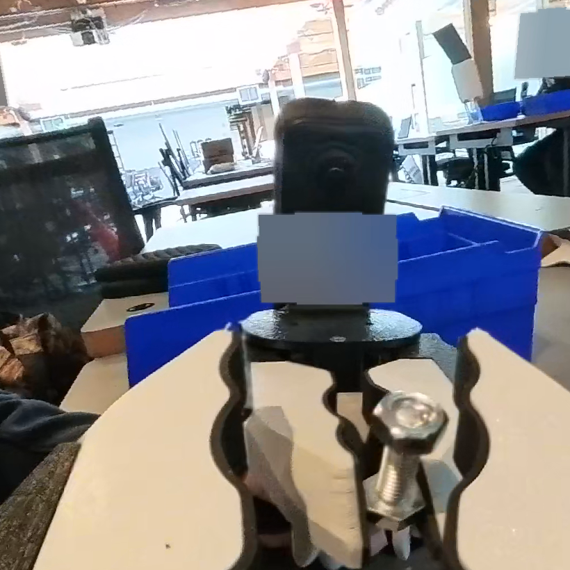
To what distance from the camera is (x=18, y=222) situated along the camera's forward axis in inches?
57.81

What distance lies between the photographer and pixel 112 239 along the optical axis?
5.011 ft

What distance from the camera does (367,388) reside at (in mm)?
180

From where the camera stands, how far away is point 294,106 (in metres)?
0.220

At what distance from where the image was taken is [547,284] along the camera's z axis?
1.908 feet

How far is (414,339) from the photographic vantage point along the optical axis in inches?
8.36

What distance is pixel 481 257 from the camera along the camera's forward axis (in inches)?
14.17

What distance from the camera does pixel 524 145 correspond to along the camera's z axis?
3817mm
